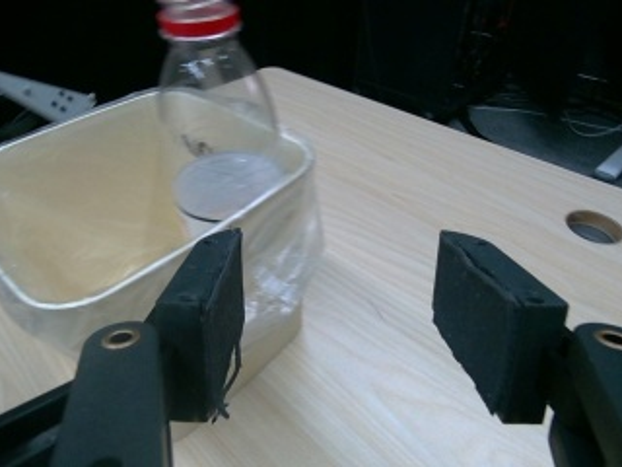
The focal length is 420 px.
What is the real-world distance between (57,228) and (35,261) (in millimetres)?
26

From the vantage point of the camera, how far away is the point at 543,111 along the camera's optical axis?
6.050ft

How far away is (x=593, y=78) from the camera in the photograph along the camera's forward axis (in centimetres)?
192.8

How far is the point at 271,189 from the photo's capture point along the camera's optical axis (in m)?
0.217

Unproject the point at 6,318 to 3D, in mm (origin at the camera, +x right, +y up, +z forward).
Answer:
(-242, -67, 329)

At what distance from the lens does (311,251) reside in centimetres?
23.0

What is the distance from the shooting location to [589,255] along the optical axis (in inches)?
14.67

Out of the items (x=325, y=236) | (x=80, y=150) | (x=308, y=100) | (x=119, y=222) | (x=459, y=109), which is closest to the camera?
(x=80, y=150)

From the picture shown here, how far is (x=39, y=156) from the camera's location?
261 millimetres

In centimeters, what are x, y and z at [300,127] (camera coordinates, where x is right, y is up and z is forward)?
(-1.5, 14.0, 56.0)

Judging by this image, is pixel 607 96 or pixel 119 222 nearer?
pixel 119 222

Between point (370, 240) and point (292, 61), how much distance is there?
5.188 feet

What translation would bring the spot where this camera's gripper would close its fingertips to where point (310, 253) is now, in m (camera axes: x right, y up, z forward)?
(-0.007, -0.005, 0.116)

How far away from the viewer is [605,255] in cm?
37.3

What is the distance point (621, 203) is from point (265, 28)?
60.07 inches

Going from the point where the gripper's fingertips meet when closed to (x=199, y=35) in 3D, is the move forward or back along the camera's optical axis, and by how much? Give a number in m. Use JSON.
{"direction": "forward", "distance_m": 0.051}

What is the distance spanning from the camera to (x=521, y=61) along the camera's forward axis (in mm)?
1896

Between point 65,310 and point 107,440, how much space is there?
12.7 cm

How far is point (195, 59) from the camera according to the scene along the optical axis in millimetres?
170

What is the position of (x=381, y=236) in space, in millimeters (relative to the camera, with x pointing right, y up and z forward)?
(66, -3, 395)

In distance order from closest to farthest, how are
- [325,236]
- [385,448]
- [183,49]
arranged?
1. [183,49]
2. [385,448]
3. [325,236]

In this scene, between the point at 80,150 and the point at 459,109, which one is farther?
the point at 459,109

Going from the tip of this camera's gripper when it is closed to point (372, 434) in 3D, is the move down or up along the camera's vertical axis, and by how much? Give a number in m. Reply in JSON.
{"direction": "down", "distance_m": 0.117}

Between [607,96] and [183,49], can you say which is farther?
[607,96]

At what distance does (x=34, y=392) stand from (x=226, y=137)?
0.232 m

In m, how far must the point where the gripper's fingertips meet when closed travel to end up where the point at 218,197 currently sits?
0.111

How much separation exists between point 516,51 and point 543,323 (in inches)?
87.79
